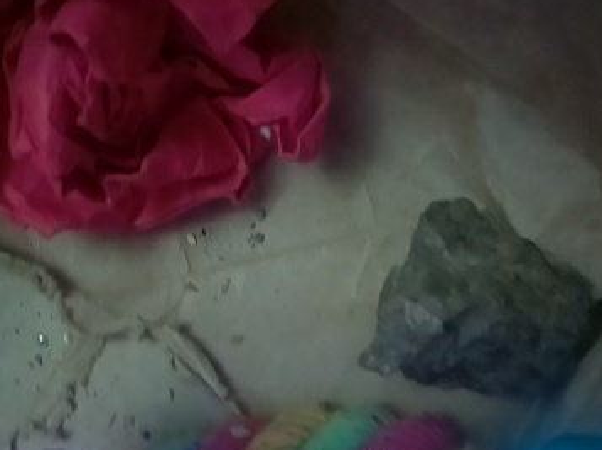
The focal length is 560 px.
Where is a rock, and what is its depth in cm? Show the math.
Position in the image: (483, 316)
Edges: (392, 271), (576, 363)
Apparent size = √((576 − 392)² + (363 − 271)²) = 206 px
True size ≈ 3.4 cm
Distance from the camera = focal length × true size / apparent size = 560 × 3.4 / 206 = 9.2 cm
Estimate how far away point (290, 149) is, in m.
0.094
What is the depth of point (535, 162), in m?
0.102
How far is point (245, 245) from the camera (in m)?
0.113
